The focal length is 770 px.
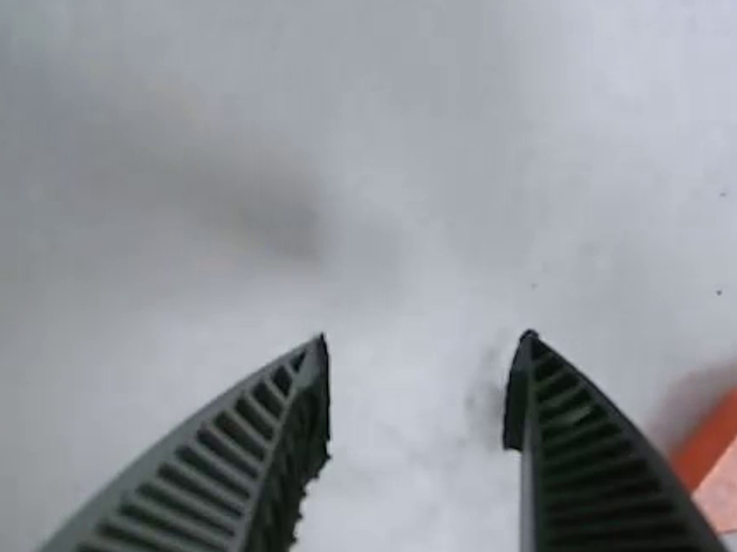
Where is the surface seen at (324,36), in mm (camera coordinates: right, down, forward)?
(-8, -42, 133)

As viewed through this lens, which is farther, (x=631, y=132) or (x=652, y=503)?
(x=631, y=132)

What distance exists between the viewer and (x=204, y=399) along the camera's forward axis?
0.14 m

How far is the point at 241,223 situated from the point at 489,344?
0.05 metres

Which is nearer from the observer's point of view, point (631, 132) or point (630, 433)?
point (630, 433)

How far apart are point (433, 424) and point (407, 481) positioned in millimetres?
12

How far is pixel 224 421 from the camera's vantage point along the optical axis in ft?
0.35

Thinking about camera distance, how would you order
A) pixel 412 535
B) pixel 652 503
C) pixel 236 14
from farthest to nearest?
pixel 412 535
pixel 236 14
pixel 652 503

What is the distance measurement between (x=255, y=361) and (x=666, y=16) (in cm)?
9.9

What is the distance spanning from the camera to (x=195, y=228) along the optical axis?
0.449 ft

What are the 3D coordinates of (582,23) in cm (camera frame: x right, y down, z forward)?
(3.9, -4.6, 13.8)

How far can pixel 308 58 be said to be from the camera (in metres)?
0.13

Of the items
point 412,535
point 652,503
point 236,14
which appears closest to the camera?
point 652,503

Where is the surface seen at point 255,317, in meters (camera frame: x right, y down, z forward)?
(-0.021, 0.007, 0.141)

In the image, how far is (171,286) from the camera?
13.8 centimetres

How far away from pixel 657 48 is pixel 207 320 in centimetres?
9.6

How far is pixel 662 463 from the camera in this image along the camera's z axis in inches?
3.81

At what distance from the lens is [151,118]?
0.13m

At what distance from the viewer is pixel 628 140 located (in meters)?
0.14

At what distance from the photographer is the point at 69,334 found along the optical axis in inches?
5.42

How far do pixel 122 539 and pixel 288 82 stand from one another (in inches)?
3.11

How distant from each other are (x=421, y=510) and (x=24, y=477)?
7.3cm
